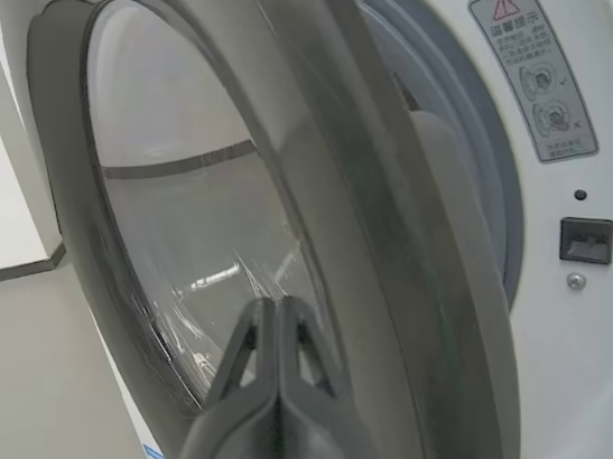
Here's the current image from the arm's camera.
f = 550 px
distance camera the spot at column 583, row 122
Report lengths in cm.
25.0 cm
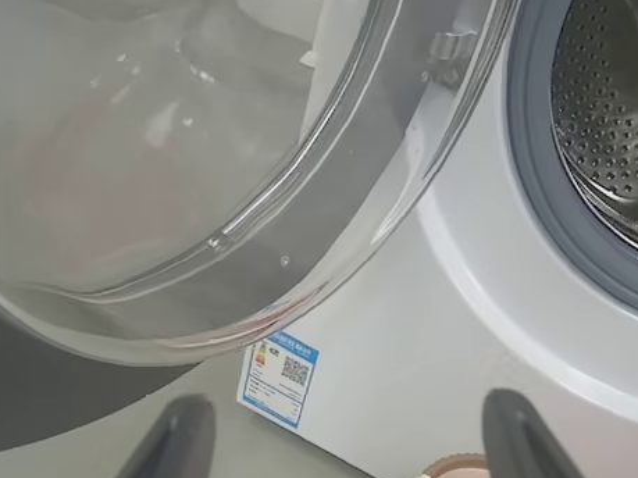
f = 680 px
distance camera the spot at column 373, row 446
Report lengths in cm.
63.3 cm
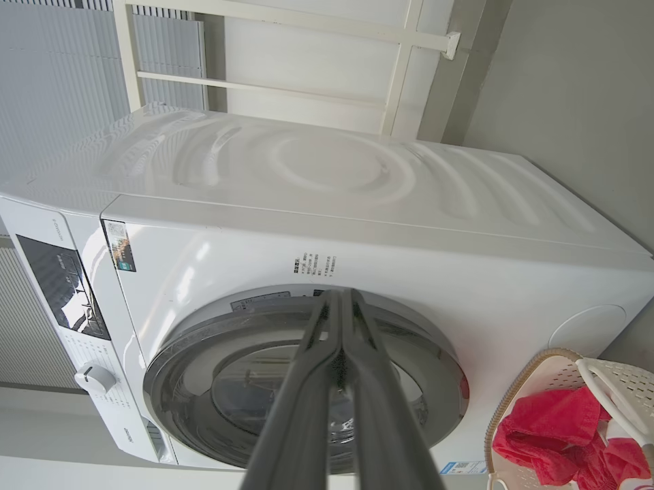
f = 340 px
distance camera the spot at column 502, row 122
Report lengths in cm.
81.8 cm
